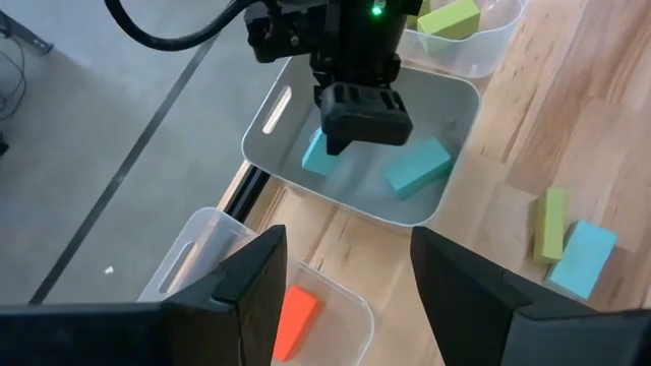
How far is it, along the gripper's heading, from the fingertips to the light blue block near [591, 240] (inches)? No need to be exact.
I'd say 6 inches.

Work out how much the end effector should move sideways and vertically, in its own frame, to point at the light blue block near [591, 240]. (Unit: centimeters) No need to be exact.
You'd move 21 centimeters to the right and 8 centimeters down.

